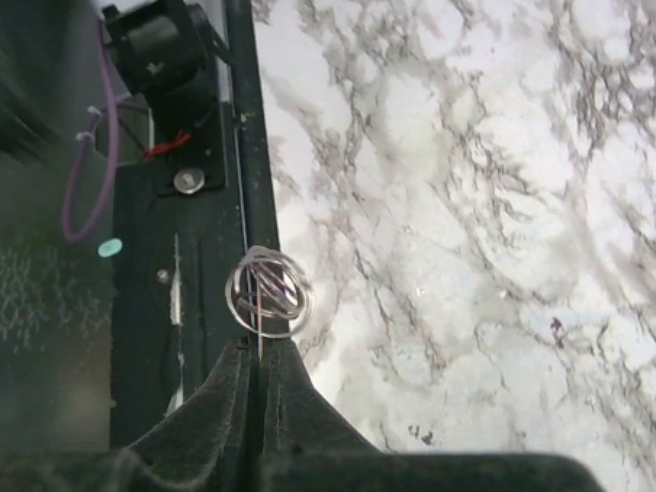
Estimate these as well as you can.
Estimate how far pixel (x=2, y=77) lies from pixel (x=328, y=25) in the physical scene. A string stretched from pixel (x=328, y=25) to pixel (x=2, y=77) would measure 59.3 centimetres.
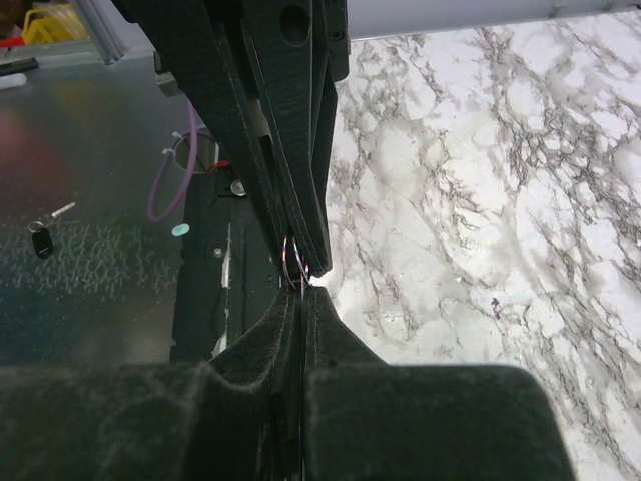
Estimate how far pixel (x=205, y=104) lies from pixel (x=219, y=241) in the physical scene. A string stretched from pixel (x=219, y=241) to pixel (x=205, y=104) would measure 40.6 centimetres.
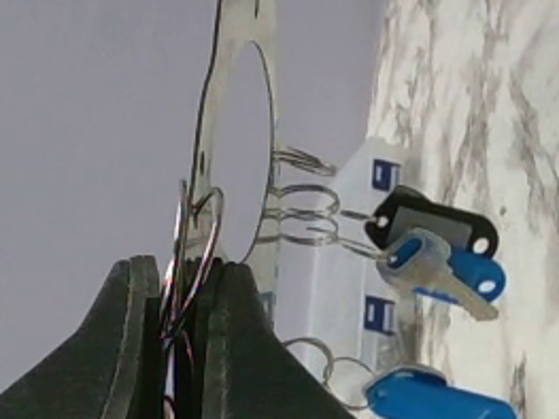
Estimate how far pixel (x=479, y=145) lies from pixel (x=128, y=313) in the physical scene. A string stretched from pixel (x=128, y=313) to pixel (x=479, y=145) would measure 51.7 centimetres.
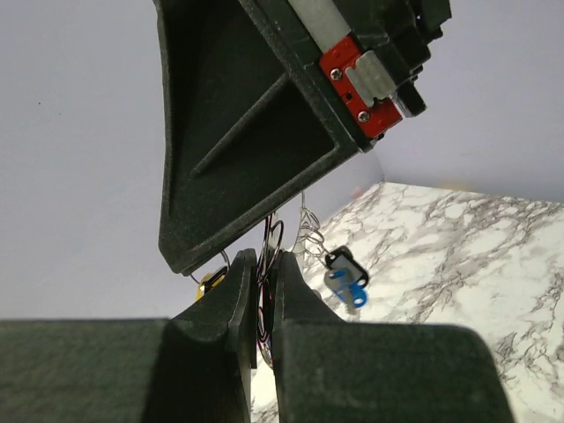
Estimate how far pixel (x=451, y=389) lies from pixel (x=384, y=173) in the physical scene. A string stretched from pixel (x=384, y=173) to pixel (x=451, y=389) would measure 97.2 centimetres.
